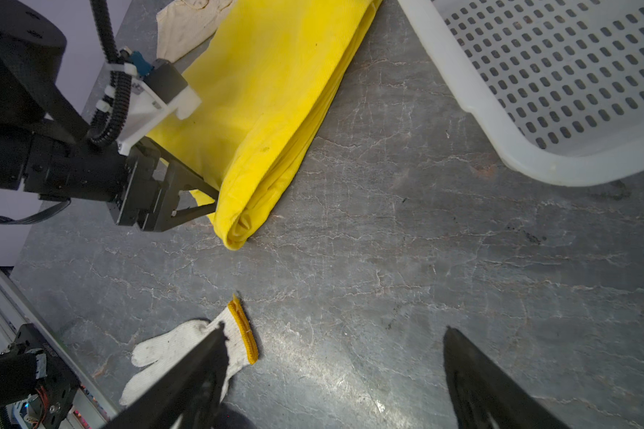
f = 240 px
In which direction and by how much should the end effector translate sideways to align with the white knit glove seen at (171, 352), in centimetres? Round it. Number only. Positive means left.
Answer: 20
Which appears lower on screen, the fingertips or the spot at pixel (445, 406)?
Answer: The spot at pixel (445, 406)
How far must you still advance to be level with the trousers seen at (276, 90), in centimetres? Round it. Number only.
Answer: 27
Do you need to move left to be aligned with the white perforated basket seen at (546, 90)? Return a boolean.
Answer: False
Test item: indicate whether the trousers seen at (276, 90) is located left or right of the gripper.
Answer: left
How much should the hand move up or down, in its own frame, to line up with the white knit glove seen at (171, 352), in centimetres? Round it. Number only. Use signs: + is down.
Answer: 20
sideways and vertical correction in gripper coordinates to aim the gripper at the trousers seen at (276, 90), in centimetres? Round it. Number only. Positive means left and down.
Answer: 7, -8
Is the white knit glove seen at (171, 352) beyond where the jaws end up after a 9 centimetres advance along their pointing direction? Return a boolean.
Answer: True
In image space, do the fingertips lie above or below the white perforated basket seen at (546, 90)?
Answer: Below
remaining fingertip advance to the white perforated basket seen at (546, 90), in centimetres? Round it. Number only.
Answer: 18
